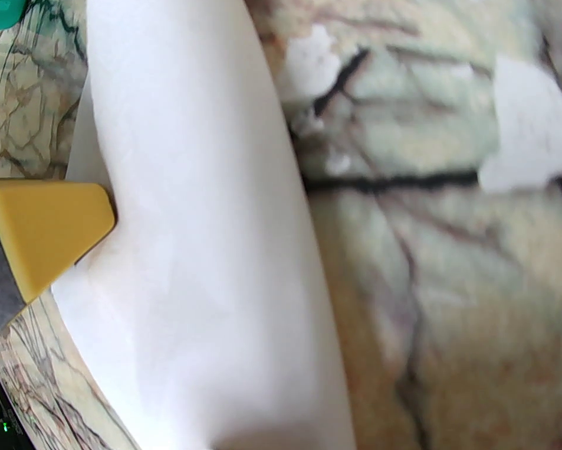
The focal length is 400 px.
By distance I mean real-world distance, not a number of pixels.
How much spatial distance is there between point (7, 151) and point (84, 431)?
196 millimetres

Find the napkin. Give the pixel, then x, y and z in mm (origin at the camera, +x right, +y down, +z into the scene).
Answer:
(206, 220), at (-15, -1, 80)

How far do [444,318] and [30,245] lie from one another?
0.336 feet

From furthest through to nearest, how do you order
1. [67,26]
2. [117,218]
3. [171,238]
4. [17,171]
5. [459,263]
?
[17,171]
[67,26]
[117,218]
[171,238]
[459,263]

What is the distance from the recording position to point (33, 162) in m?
0.183

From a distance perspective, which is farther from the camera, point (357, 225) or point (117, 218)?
point (117, 218)

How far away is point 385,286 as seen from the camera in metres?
0.067

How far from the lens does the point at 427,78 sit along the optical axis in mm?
59

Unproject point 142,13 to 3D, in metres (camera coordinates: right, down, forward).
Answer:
(-0.032, -0.053, 0.083)

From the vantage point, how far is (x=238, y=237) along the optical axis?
2.96 inches

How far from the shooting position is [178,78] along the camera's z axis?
81mm

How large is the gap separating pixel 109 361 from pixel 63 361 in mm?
67

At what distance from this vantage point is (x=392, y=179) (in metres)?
0.065

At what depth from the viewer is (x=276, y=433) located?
0.237 ft

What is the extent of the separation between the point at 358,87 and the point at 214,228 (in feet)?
0.128

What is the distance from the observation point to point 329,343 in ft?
0.228

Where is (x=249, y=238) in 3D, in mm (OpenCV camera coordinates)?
(-6, 2, 74)

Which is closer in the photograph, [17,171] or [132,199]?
[132,199]
